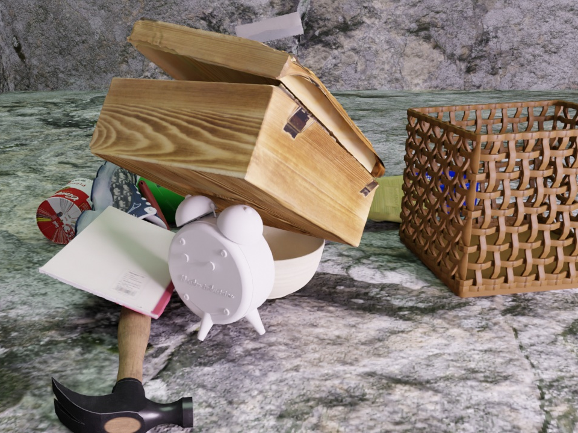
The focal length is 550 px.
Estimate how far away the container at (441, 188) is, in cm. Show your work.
Edges: (414, 172), (463, 218)
Real size ≈ 12.7 cm
Size in pixels = √((463 − 414)² + (218 − 172)²) = 67 px
Depth = focal length × real size ÷ size in pixels = 550 × 12.7 ÷ 67 = 104.3 cm
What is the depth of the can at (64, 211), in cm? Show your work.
Edges: (89, 179), (52, 241)
Real size ≈ 13.1 cm
Size in pixels = √((89 − 52)² + (241 − 179)²) = 72 px
Depth = focal length × real size ÷ size in pixels = 550 × 13.1 ÷ 72 = 100.1 cm
